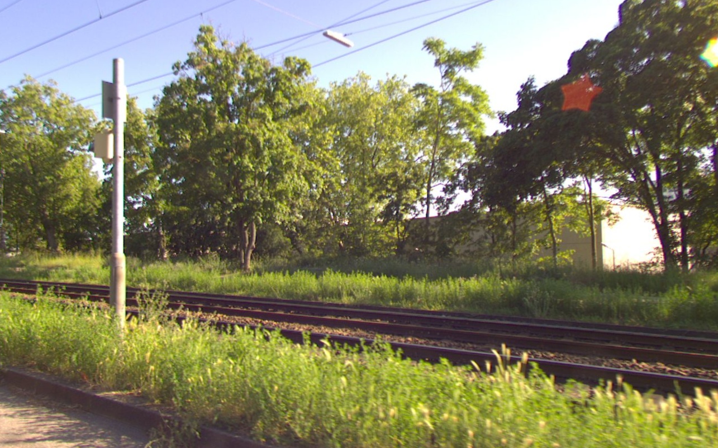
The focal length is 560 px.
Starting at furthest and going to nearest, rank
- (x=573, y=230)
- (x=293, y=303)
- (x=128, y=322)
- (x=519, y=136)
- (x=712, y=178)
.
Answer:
(x=573, y=230) → (x=519, y=136) → (x=712, y=178) → (x=293, y=303) → (x=128, y=322)

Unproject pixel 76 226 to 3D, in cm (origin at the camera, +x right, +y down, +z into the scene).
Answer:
(-2383, 24, 4541)

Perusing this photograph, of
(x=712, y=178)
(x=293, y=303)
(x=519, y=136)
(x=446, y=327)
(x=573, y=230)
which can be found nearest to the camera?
(x=446, y=327)

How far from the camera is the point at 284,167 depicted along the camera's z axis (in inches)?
882

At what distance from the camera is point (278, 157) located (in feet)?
80.7

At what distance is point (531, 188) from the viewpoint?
2358 centimetres

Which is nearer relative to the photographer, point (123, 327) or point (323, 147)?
point (123, 327)

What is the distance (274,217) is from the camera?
24.2 meters

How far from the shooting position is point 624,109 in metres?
21.3

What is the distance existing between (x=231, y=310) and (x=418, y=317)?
5.32 meters

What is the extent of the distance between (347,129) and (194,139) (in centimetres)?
2052

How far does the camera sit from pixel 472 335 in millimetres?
9981

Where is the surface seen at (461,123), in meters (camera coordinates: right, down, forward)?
(5.86, -5.70, 32.97)

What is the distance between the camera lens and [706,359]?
26.5 feet

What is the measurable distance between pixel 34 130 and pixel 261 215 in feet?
97.2

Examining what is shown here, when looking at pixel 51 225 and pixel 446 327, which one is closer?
pixel 446 327

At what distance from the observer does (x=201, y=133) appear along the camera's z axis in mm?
22332

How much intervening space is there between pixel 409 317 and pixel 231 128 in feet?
50.9

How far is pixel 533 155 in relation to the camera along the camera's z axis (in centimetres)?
2244

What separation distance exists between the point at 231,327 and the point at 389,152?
120 ft

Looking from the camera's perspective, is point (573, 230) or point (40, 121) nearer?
point (573, 230)

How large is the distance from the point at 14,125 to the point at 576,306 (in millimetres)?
44312

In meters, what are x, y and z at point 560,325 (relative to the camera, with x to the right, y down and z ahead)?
(3.59, 1.78, 10.24)
